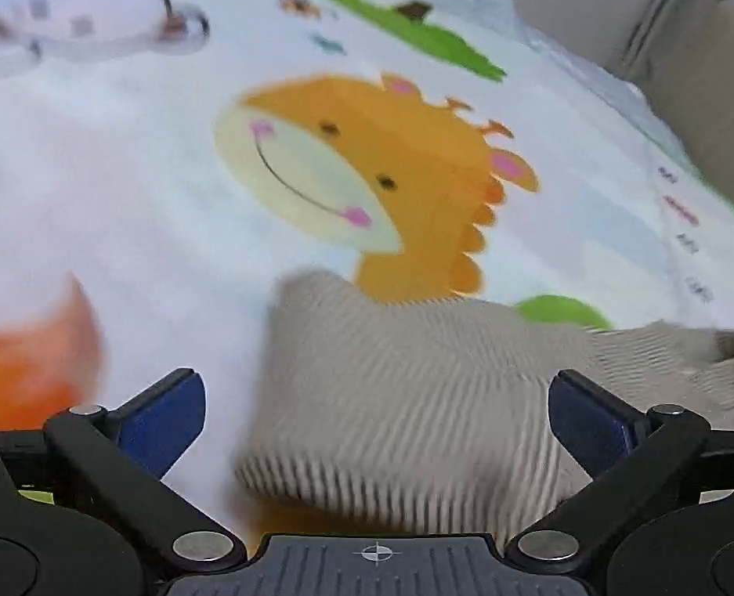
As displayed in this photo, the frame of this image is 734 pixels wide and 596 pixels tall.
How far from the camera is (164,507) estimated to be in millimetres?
71

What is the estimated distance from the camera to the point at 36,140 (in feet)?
0.86

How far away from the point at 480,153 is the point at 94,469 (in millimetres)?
437

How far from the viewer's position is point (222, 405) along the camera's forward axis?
0.707 feet

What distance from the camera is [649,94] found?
1221 mm

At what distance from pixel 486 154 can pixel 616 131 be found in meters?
0.39

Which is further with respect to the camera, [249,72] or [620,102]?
[620,102]

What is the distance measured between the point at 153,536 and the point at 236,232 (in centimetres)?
23.2

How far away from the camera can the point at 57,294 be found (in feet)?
0.69

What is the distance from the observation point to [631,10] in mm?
1783

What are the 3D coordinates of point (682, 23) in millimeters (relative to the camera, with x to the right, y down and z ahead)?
(1061, -890, 1599)

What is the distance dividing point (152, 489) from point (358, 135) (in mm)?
360

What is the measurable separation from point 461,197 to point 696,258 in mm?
329

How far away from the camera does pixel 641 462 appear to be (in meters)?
0.08

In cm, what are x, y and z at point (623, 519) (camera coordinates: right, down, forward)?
(3.3, 2.9, 6.7)

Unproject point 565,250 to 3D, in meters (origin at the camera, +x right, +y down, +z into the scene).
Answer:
(0.149, -0.034, 0.421)

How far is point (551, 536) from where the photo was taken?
65 mm

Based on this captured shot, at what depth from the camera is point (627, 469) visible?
0.08m

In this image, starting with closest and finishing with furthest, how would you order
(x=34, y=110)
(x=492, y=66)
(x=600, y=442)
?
(x=600, y=442) < (x=34, y=110) < (x=492, y=66)

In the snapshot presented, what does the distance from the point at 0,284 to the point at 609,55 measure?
2.17m

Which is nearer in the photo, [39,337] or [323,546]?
[323,546]

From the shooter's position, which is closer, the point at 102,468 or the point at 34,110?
the point at 102,468

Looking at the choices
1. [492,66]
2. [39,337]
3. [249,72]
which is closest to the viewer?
[39,337]
